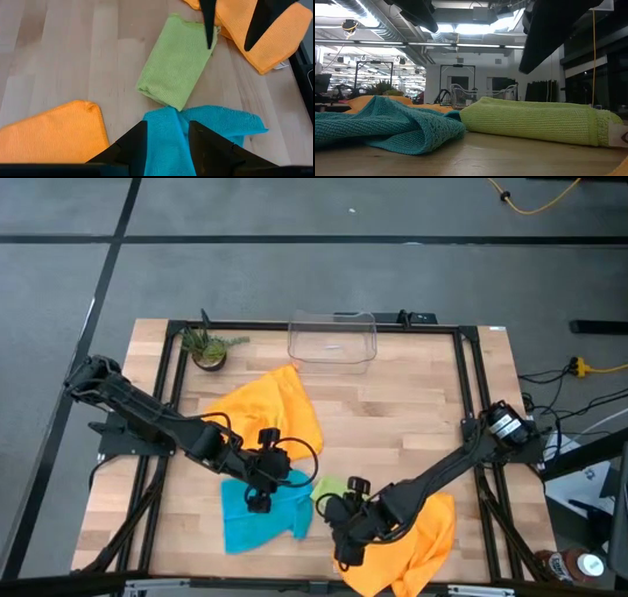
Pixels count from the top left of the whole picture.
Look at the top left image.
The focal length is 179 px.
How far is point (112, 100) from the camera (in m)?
0.276
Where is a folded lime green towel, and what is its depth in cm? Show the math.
Pixel: (173, 69)
Edges: (152, 49), (201, 73)
Size in pixels = sqrt((201 - 152)^2 + (73 - 49)^2) = 55 px
Real size: about 7.9 cm
Distance = focal length * real size / size in pixels = 179 * 7.9 / 55 = 25.7 cm
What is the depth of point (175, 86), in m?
0.247
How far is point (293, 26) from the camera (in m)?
0.285
